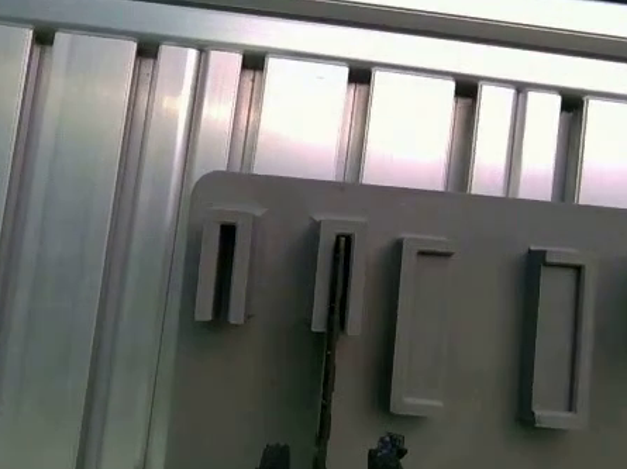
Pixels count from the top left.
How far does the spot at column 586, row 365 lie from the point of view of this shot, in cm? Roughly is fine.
19 cm or so.
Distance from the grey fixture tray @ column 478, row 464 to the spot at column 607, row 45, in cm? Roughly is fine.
It's about 16 cm.
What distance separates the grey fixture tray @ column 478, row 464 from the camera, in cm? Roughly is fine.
It's roughly 20 cm from the lens.
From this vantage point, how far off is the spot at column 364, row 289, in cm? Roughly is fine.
It's about 20 cm away.
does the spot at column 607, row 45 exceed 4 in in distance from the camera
yes
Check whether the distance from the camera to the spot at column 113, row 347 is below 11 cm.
no
